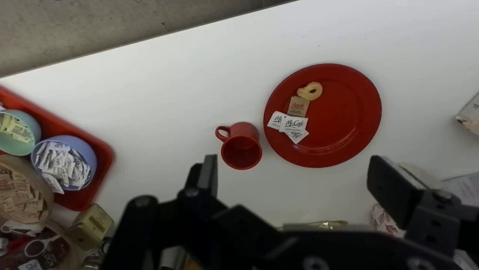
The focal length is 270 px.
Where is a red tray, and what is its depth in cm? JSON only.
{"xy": [106, 150], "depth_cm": 70.8}
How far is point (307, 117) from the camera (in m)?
0.636
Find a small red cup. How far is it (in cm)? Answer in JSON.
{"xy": [241, 151], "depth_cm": 68.2}
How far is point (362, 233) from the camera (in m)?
0.096
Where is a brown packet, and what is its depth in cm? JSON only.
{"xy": [298, 106], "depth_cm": 62.3}
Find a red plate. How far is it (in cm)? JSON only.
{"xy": [342, 119], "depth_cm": 63.3}
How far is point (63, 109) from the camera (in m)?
0.676
